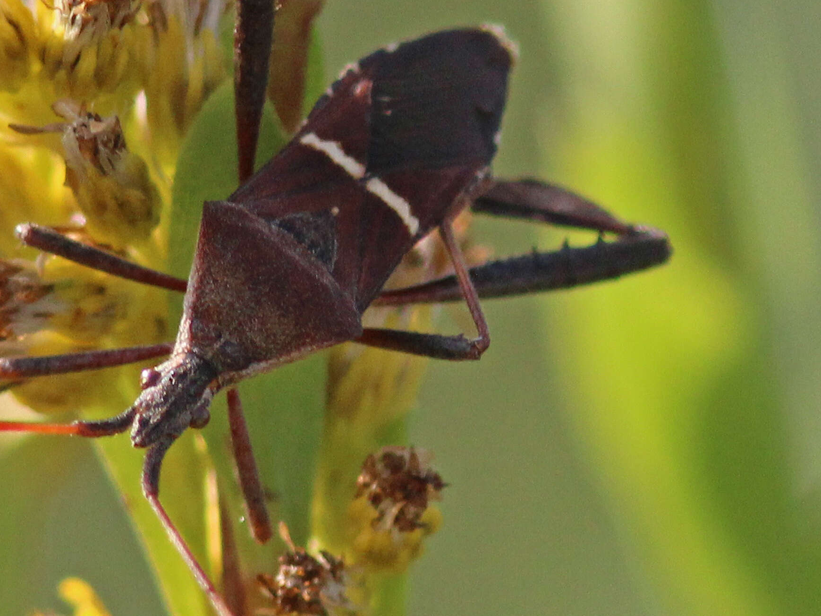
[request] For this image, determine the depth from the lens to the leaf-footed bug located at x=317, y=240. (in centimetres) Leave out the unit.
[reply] 9.9
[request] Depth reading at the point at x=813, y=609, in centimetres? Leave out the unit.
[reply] 11.5
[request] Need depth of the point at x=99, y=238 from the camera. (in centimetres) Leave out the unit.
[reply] 9.5
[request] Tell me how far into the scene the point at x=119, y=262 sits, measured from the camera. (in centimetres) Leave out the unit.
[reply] 9.5
